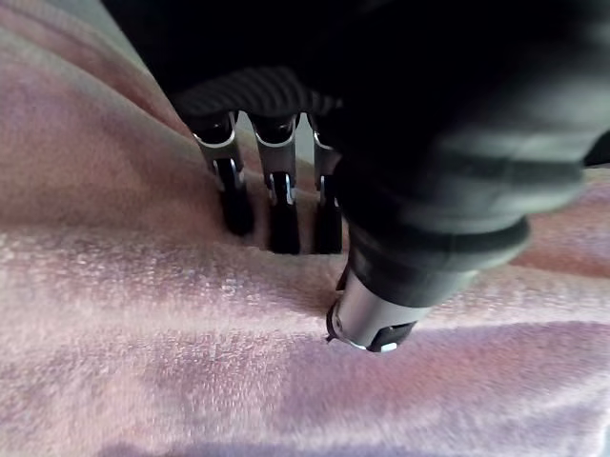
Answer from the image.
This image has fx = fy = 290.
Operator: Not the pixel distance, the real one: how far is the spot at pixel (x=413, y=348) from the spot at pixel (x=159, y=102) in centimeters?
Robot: 17.7 cm
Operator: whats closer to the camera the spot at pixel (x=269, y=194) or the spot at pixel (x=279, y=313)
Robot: the spot at pixel (x=279, y=313)
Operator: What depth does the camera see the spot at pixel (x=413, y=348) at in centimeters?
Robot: 12.2 cm
